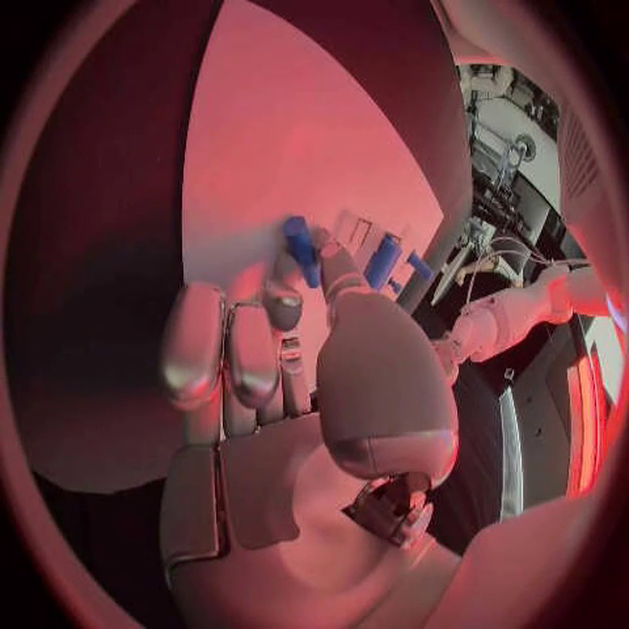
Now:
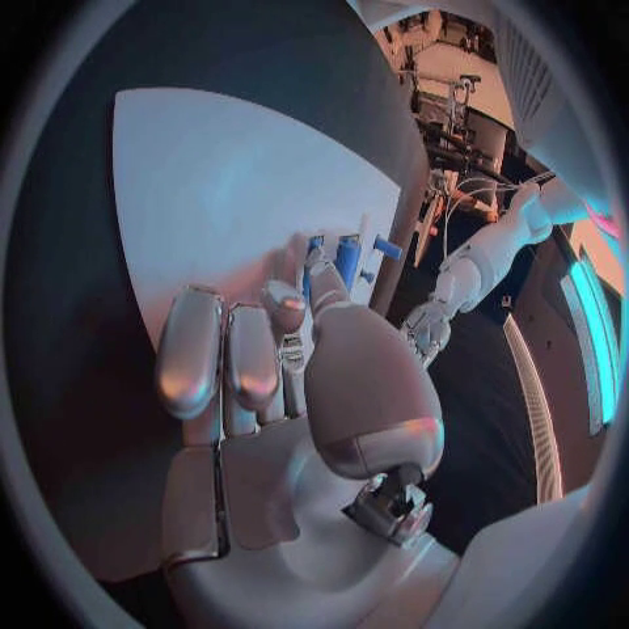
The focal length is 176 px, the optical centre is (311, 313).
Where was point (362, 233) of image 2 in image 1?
[403, 239]
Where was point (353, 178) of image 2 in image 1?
[408, 182]
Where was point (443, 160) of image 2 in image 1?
[485, 210]
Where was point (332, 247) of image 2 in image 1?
[376, 238]
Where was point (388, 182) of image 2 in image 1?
[434, 204]
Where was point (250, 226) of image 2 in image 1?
[312, 172]
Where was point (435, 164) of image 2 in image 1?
[476, 212]
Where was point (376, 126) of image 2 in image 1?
[438, 144]
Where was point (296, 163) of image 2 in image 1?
[367, 138]
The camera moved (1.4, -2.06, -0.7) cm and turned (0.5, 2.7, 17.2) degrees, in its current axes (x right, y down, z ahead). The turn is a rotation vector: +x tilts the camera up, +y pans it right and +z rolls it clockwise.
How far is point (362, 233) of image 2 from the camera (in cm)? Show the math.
Same point in image 1: (403, 239)
Lens distortion: too large to triangulate
Depth by eye: about 22.1 cm
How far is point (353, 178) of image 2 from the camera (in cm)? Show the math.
Same point in image 1: (408, 182)
Lens distortion: too large to triangulate
Depth by eye: about 16.2 cm
